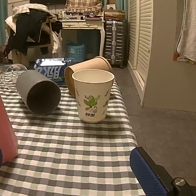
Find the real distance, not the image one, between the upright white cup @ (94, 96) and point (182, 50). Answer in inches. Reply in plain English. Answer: That's roughly 46.7 inches.
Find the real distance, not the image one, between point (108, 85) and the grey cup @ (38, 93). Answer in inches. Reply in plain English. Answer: That's roughly 6.5 inches.
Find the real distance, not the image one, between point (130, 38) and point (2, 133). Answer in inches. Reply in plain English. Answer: That's roughly 96.4 inches.
